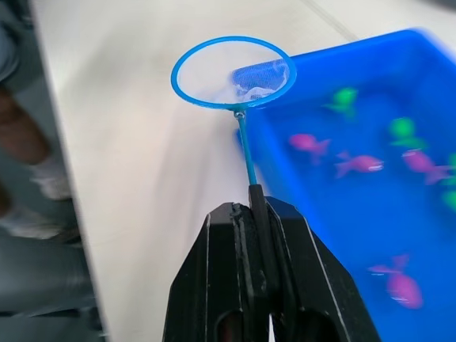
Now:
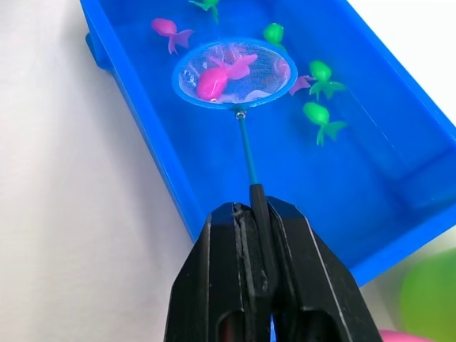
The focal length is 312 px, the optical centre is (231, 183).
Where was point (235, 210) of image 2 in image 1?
on the gripper
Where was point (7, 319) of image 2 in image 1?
out of view
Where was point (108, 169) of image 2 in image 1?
hidden
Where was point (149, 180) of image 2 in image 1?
hidden
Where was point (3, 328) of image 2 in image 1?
out of view
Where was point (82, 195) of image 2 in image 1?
hidden
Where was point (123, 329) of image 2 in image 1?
out of view
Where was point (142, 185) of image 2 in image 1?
hidden
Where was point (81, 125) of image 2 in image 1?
hidden
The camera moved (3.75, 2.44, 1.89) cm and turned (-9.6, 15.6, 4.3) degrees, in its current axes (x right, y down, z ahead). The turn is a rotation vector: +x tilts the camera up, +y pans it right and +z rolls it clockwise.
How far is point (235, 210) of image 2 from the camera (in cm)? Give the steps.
In image 1: it moves with the camera, so can't triangulate
Depth ≈ 8.1 cm
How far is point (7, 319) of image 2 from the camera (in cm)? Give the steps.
In image 1: out of view, so can't triangulate
Depth ≈ 19.2 cm
